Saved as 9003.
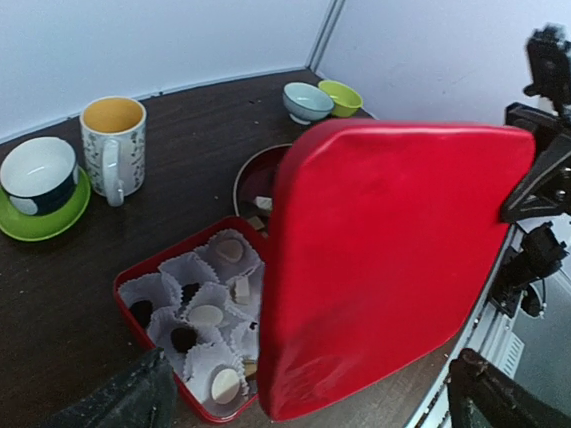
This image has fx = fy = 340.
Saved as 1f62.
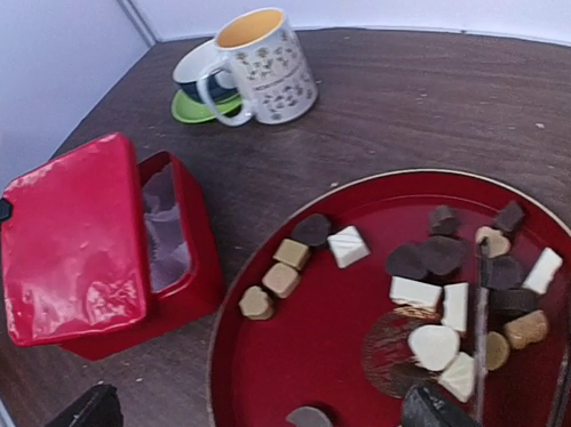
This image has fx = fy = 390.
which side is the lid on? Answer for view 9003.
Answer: right
